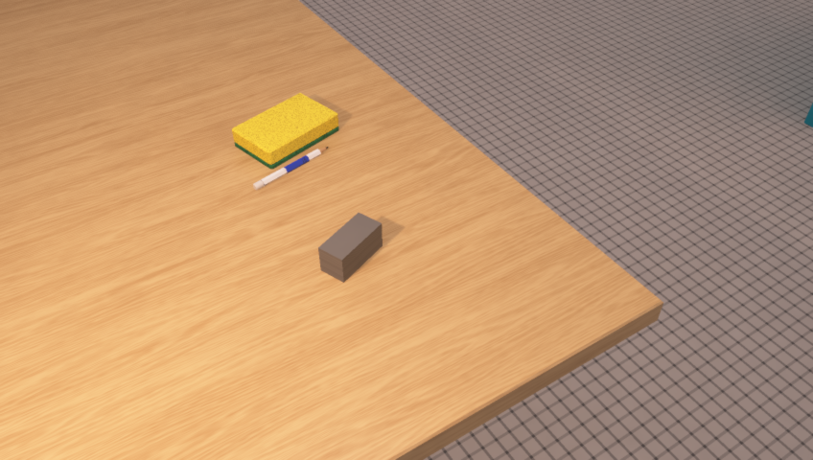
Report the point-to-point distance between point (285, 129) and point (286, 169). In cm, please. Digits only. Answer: 5.5
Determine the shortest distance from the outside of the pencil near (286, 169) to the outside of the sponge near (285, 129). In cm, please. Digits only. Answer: 1.2
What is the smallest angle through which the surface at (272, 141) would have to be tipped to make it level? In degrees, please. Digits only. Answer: 0
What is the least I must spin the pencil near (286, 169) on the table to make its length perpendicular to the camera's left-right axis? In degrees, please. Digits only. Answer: 45
